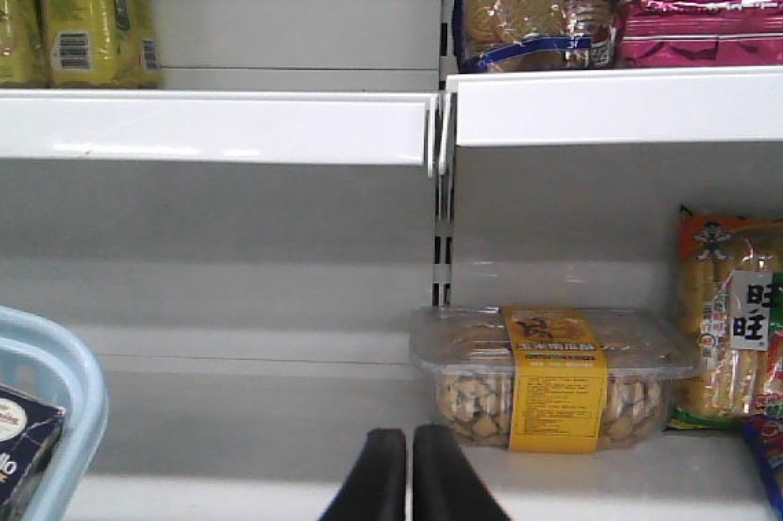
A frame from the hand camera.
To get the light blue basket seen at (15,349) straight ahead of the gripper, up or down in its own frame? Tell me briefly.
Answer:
Move down.
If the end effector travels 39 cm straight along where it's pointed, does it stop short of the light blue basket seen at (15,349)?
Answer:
No.
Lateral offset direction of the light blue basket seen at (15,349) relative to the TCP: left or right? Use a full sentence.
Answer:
Horizontally, the light blue basket seen at (15,349) is offset from the gripper to the left.
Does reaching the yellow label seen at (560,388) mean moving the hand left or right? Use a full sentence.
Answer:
To center on the yellow label seen at (560,388), the arm must translate right.
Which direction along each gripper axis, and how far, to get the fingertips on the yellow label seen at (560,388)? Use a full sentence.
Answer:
It's 12.7 cm right, 18.7 cm down and 38.4 cm forward in the gripper's frame.
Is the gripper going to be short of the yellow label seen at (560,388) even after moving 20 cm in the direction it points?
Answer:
Yes.
